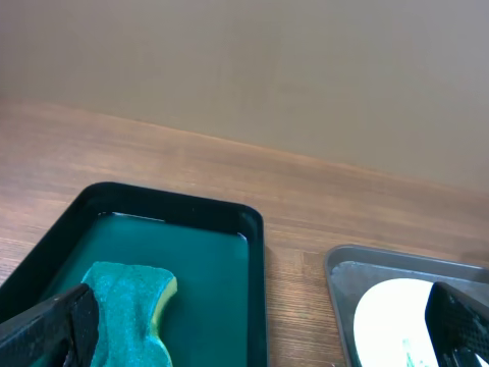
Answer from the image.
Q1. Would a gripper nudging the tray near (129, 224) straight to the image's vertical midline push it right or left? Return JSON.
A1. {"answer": "right"}

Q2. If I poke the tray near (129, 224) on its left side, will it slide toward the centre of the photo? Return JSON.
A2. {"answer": "yes"}

